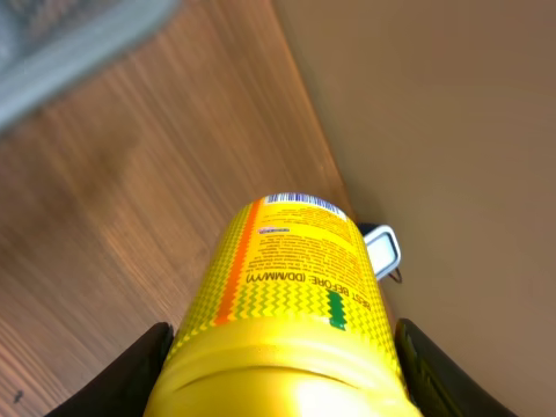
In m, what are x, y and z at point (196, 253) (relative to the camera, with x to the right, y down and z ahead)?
(-0.110, 0.060, 0.510)

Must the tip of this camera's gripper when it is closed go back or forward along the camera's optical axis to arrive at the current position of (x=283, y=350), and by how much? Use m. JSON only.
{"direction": "back", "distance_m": 0.032}

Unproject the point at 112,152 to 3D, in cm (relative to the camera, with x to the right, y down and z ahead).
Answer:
(-19.0, -6.5, 43.6)

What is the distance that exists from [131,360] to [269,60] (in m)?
0.552

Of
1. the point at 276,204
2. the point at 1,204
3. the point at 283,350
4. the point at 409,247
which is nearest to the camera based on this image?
the point at 283,350

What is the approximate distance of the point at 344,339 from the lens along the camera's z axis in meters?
0.067

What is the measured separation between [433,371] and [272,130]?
0.532 m

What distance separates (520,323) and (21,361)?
2.293 ft

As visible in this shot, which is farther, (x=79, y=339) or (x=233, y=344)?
(x=79, y=339)

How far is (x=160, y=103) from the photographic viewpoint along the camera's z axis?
46.7 cm

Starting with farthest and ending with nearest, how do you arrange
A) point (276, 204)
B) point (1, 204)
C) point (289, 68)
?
point (289, 68) → point (1, 204) → point (276, 204)

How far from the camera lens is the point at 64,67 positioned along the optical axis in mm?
398

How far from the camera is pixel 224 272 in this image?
0.088 metres

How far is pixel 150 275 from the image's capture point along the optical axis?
47.2 cm

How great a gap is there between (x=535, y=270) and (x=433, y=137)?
242 millimetres

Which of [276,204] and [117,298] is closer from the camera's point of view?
[276,204]

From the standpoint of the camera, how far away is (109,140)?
433 millimetres

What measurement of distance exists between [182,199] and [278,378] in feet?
1.478

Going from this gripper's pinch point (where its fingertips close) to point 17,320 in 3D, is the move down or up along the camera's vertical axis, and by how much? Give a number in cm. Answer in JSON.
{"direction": "down", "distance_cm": 8.1}

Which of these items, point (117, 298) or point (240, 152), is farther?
point (240, 152)

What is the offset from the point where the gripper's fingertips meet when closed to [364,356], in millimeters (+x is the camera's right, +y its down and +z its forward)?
(15, -8, -28)

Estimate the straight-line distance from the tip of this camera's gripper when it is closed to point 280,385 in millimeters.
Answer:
35

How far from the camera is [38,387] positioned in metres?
0.403

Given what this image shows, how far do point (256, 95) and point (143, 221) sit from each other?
245 millimetres

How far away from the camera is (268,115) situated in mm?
569

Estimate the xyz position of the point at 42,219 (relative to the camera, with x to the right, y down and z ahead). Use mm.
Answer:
(-247, 12, 396)

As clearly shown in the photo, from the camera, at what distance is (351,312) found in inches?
2.95
